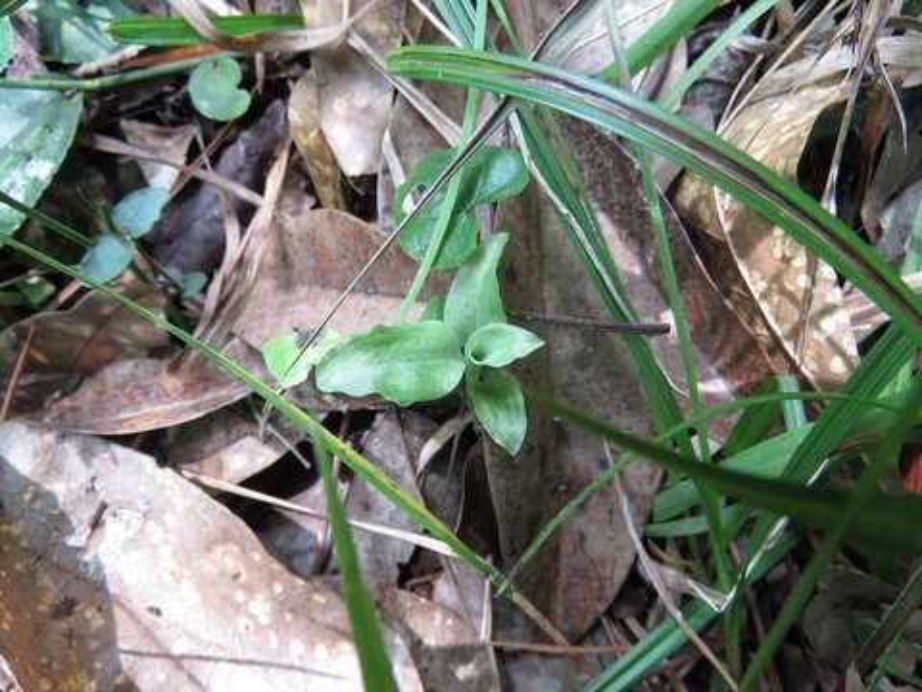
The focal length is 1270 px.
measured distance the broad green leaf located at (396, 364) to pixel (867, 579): 10.4 centimetres
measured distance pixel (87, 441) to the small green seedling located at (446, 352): 9.2 centimetres
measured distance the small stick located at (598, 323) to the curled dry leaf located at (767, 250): 4.1 centimetres
